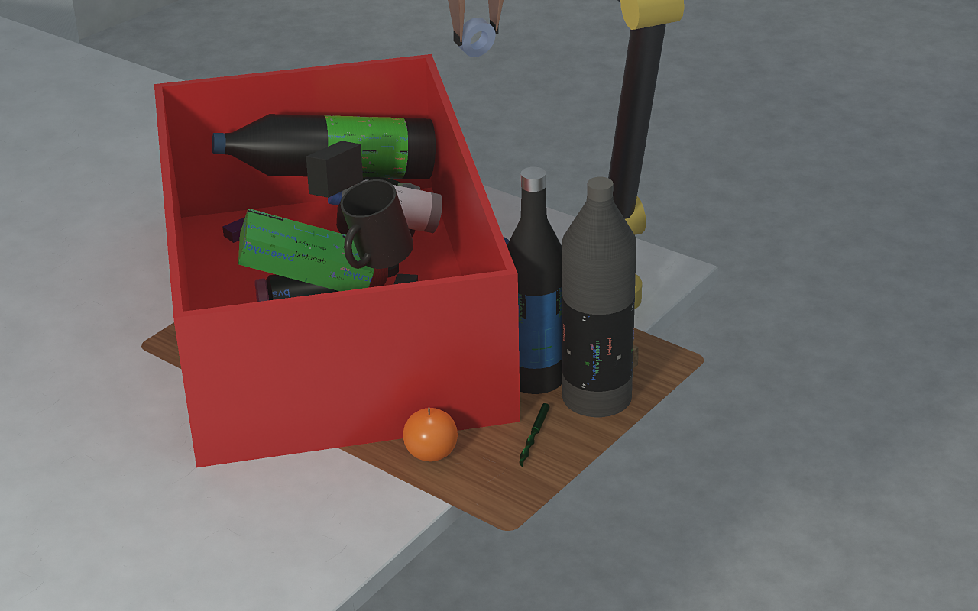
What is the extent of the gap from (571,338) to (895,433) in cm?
157.3

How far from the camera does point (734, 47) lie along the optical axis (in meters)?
4.952

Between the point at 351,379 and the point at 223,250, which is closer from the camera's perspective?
the point at 351,379

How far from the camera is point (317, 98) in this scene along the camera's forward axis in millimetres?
2497

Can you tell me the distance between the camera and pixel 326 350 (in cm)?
202.4

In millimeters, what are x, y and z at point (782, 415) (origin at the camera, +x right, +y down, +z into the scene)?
(601, 227, 3534)

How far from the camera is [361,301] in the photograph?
6.547ft

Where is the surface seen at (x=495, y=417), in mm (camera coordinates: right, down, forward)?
(8, 138, 2129)

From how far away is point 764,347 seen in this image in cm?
373.4

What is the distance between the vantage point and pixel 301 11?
5229 millimetres

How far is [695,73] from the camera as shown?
482.2cm

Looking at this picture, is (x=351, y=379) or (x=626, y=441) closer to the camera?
(x=351, y=379)

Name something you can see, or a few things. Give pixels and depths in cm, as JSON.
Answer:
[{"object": "bottle", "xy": [538, 289], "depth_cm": 209.7}]

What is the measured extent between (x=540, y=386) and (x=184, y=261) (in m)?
0.565

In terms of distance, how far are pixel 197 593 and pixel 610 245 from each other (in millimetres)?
616

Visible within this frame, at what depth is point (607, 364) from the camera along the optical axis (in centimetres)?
210.0

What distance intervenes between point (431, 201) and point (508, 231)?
0.638ft

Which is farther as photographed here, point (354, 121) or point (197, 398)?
point (354, 121)
